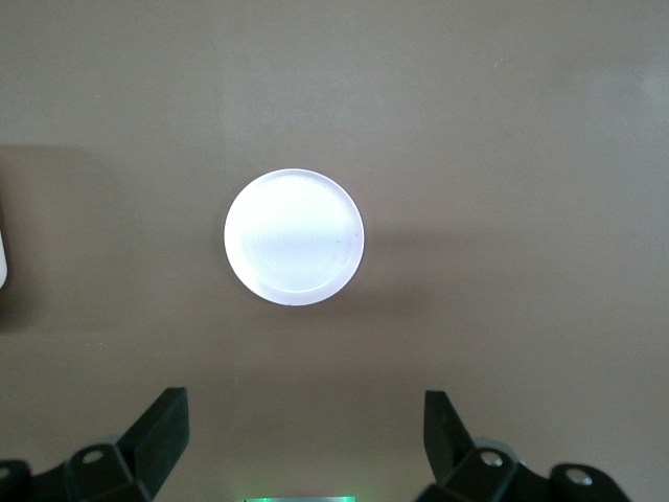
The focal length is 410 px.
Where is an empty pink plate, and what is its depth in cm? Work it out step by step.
Location: (294, 238)
Edges: (224, 237), (364, 237)
Apparent span = 364 - 224 = 140 px
Actual span: about 18.6 cm
Depth = focal length * actual span / apparent span = 410 * 18.6 / 140 = 54.5 cm
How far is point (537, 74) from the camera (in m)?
0.515
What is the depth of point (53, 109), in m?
0.512
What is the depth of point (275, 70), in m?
0.508
